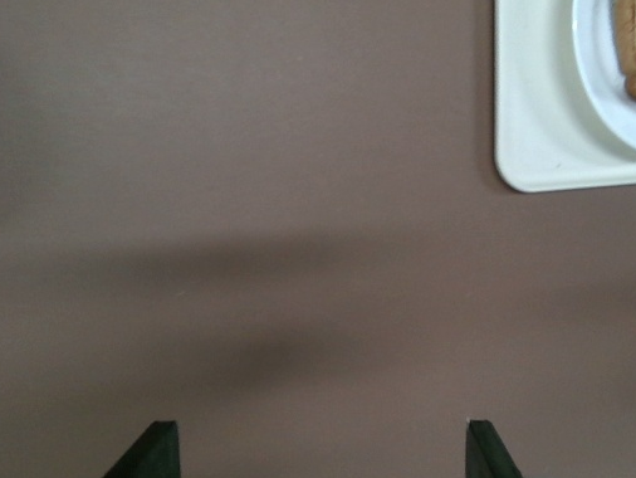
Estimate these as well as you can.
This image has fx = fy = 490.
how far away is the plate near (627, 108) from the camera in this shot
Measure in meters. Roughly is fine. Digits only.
0.41
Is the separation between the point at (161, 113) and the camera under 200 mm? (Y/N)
N
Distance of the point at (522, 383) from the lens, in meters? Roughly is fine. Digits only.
0.44
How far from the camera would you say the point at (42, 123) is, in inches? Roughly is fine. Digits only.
13
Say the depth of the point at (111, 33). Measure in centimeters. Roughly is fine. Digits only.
33
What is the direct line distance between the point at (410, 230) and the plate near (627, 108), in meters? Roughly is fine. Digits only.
0.23
